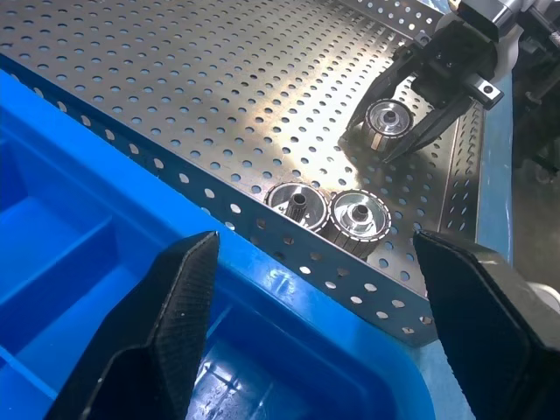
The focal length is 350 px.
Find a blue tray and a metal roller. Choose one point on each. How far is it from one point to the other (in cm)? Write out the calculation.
Blue tray: at (318, 352), depth ~ 10.9 cm
Metal roller: at (360, 218), depth ~ 19.2 cm
Gap in the image plane ~ 5.3 cm
Depth gap = 19.2 - 10.9 = 8.3 cm
Distance = sqrt(gap in the image plane**2 + depth gap**2) = sqrt(5.3**2 + 8.3**2) = 9.8 cm
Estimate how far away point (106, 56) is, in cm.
24.3
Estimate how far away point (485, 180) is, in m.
0.232
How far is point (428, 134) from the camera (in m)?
0.254
